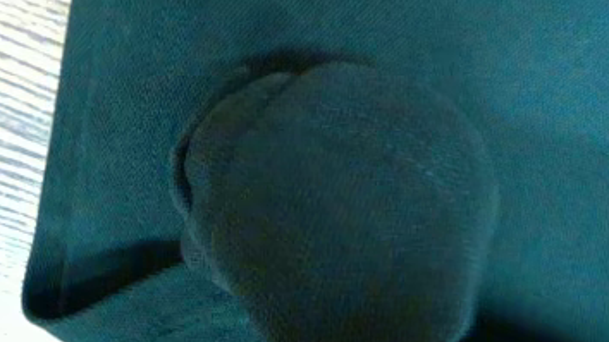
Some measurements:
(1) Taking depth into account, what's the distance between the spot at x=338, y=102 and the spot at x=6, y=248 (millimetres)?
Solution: 105 mm
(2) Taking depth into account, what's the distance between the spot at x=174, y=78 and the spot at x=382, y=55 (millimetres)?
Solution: 51 mm
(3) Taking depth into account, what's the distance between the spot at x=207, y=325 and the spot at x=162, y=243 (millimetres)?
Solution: 26 mm
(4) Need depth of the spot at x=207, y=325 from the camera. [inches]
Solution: 6.2 in
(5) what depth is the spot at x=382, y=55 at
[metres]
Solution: 0.134 m
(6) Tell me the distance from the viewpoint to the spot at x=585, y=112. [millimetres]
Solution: 134 mm
